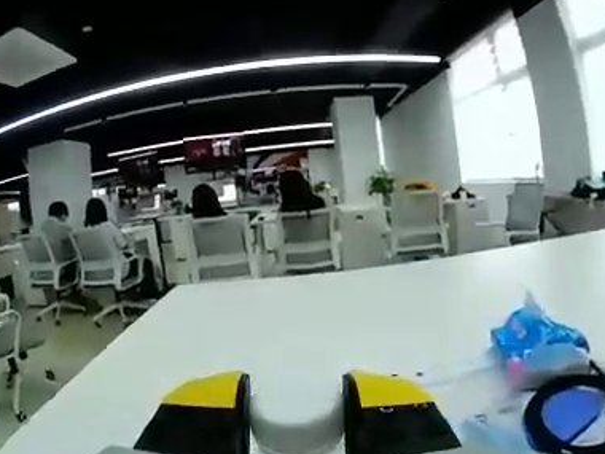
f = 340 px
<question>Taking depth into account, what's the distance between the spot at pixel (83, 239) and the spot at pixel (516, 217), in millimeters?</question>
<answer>roughly 3927 millimeters</answer>
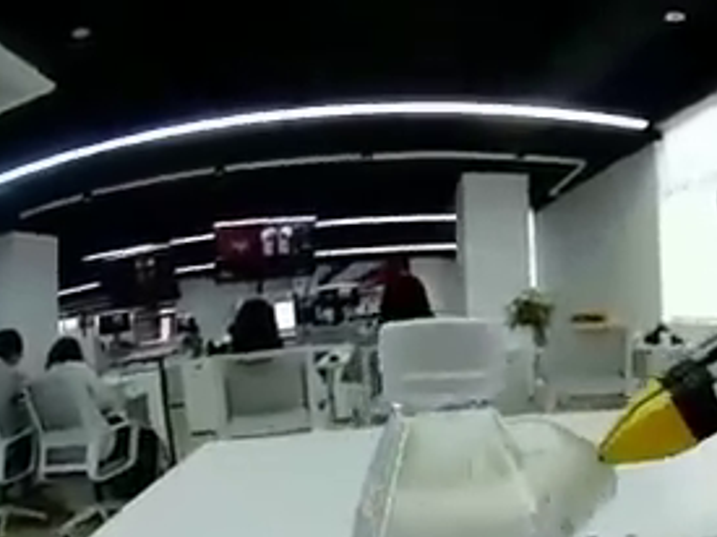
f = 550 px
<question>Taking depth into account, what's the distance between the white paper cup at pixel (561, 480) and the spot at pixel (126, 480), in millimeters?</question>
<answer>roughly 3576 millimeters</answer>
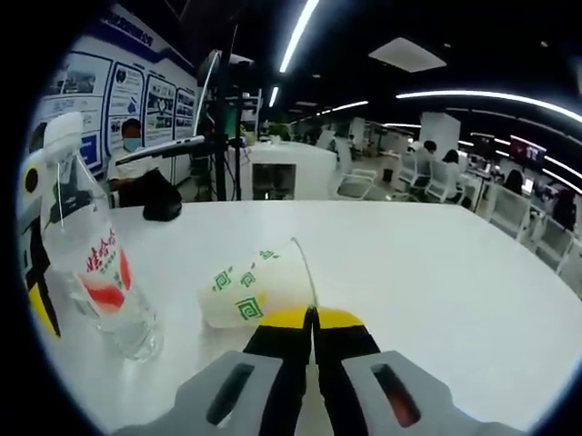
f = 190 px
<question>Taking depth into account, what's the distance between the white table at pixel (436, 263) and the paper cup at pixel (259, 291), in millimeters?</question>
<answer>roughly 262 millimeters</answer>
